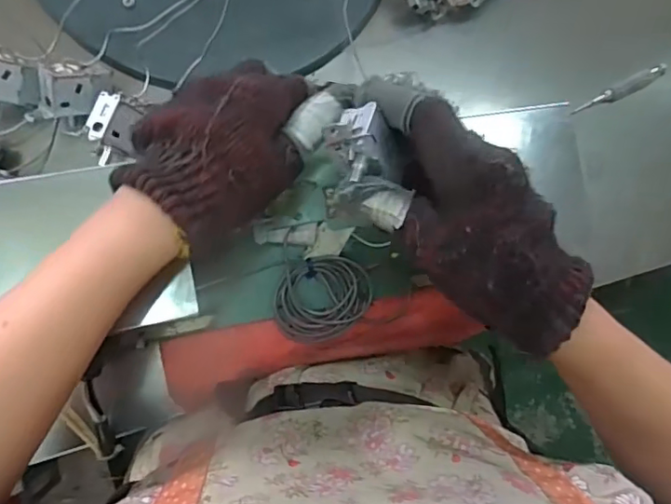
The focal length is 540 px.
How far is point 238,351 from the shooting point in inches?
17.44

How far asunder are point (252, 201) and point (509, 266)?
0.144 meters

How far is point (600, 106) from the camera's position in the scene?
496mm

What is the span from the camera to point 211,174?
0.294 meters

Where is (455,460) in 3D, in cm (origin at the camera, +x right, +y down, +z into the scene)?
(6.1, 10.5, 27.2)

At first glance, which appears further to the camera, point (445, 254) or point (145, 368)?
point (145, 368)

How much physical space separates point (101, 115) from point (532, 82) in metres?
0.367

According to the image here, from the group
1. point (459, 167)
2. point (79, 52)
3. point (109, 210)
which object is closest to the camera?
point (459, 167)

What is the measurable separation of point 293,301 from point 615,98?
35.0cm

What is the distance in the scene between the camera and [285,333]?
0.446 meters

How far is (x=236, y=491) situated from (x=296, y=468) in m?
0.036

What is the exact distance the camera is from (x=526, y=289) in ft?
0.855

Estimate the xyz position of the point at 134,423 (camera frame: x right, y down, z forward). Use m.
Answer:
(-0.169, 0.144, 0.465)

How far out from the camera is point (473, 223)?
26.4 centimetres

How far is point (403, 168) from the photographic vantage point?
32.0 centimetres

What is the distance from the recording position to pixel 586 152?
0.505 meters

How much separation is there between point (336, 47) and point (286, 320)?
23.5 centimetres

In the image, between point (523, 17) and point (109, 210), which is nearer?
point (109, 210)

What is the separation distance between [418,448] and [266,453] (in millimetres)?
83

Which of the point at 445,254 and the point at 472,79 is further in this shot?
the point at 472,79

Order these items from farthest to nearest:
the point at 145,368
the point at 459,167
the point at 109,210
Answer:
the point at 145,368, the point at 109,210, the point at 459,167

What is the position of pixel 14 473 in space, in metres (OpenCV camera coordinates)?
(-0.155, 0.107, 0.270)

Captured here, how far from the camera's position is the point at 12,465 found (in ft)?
0.883
